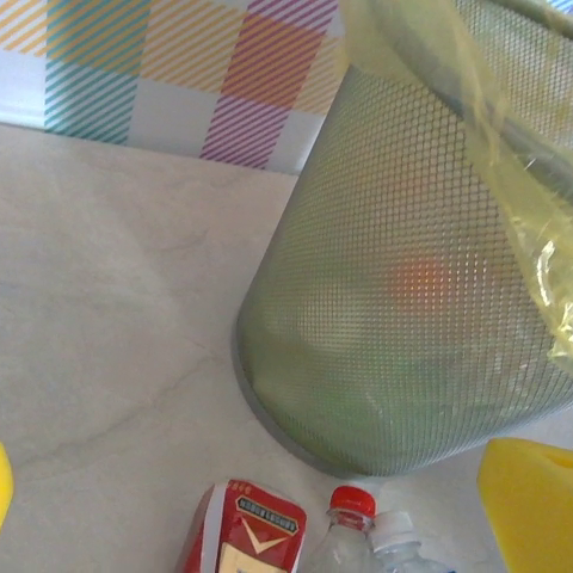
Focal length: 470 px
the yellow label near <232, 555> lateral position vs fingertips: 0.2 inches to the left
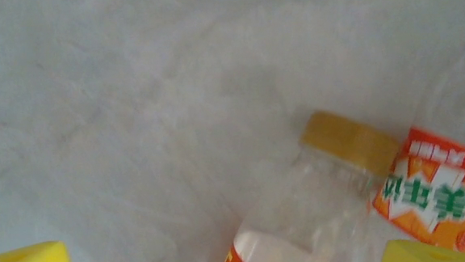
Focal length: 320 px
the orange label near <432, 195> lateral position vs fingertips: 3.2 inches to the right
